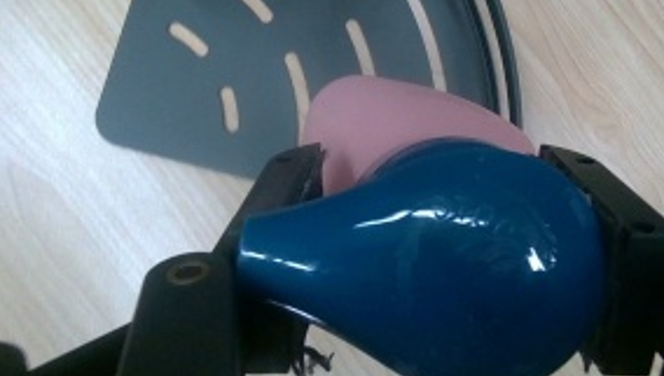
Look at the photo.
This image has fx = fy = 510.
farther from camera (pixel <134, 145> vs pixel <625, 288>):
pixel <134, 145>
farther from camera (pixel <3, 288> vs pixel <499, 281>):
pixel <3, 288>
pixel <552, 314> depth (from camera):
0.07 metres
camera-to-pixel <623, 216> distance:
0.08 metres
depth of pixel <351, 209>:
0.08 metres
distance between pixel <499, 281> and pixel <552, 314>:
0.01 metres
